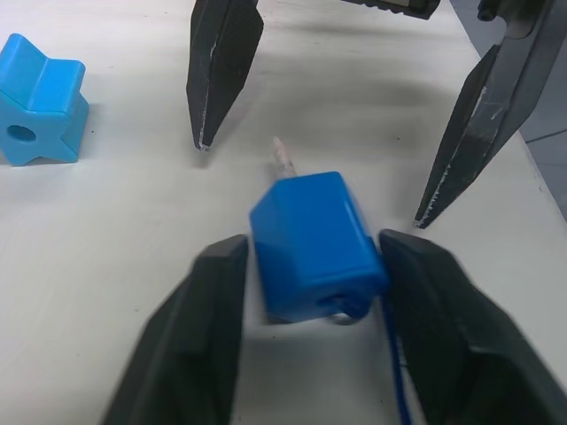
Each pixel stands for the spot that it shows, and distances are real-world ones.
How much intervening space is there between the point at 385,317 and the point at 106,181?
0.326ft

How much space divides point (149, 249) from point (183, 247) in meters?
0.01

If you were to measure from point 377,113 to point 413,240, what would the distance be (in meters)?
0.08

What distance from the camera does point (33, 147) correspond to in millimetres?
112

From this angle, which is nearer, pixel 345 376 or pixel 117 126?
pixel 345 376

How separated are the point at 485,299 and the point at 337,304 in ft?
0.11

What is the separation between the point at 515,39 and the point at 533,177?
2.25 inches

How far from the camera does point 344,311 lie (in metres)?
0.09

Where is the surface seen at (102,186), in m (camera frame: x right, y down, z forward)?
(-0.061, -0.009, 0.117)

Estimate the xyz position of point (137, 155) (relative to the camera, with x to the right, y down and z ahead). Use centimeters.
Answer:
(-5.2, -2.0, 12.5)

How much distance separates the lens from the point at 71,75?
0.12 metres

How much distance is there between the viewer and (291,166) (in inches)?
4.68

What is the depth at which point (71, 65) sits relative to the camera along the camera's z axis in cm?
11.8

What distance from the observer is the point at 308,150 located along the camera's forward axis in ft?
0.42

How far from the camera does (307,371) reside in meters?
0.09

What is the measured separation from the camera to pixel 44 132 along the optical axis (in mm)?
108

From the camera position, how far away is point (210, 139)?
0.12 m

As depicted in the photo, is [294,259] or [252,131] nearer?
[294,259]

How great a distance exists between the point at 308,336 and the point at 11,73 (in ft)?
0.38

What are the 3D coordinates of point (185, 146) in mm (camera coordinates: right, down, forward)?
(-36, -24, 128)

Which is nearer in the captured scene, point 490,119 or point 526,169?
point 490,119
